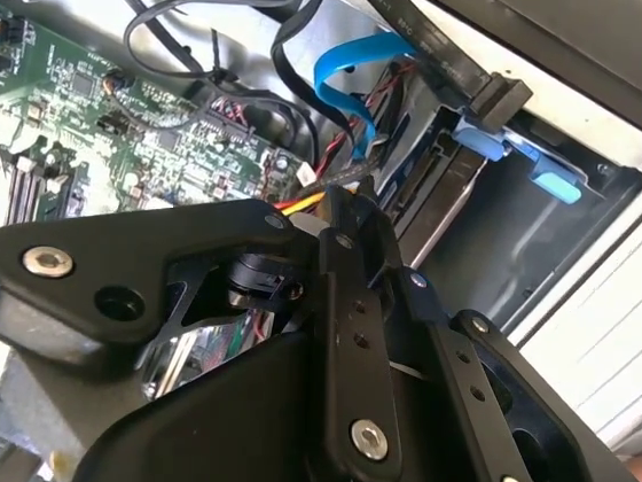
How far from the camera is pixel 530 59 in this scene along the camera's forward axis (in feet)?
0.40

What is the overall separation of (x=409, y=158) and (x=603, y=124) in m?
0.06

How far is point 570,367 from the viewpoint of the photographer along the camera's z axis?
395 millimetres

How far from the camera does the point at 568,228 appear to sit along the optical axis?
0.17 metres

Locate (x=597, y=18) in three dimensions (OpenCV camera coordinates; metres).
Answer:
(0.072, -0.058, 0.114)

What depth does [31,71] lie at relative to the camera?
0.933ft

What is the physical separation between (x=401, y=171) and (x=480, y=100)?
0.05 metres

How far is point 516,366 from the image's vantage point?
0.10 m

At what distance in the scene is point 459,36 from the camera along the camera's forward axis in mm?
119

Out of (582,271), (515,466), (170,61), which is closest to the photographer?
(515,466)

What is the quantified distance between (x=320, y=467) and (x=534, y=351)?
381 millimetres

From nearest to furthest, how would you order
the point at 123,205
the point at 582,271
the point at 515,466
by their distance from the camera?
the point at 515,466, the point at 582,271, the point at 123,205

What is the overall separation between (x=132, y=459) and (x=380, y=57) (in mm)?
121

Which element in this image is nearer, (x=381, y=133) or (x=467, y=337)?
(x=467, y=337)

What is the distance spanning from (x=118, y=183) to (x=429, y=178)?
23.7 centimetres

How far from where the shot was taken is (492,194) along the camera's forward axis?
0.777 feet

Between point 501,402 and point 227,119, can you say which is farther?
point 227,119

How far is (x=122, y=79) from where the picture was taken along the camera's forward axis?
0.901 ft

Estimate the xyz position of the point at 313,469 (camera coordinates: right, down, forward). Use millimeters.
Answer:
(-1, 32, 63)

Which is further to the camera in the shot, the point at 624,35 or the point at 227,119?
the point at 227,119

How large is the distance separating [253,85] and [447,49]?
0.19 metres

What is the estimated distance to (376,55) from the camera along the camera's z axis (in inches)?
5.30

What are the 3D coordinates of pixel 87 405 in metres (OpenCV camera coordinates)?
(-0.032, 0.023, 0.064)
